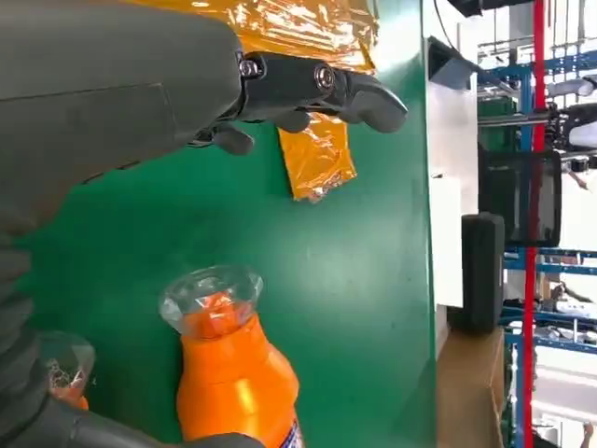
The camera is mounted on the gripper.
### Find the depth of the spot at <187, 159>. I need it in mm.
Looks like 270 mm.

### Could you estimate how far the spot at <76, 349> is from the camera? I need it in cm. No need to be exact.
It's roughly 18 cm from the lens.

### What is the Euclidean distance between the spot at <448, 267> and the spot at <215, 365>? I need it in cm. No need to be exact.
roughly 65 cm

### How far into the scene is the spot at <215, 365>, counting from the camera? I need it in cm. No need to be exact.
The depth is 24 cm.

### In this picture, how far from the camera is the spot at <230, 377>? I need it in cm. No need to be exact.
Approximately 24 cm.

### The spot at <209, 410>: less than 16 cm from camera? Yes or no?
no

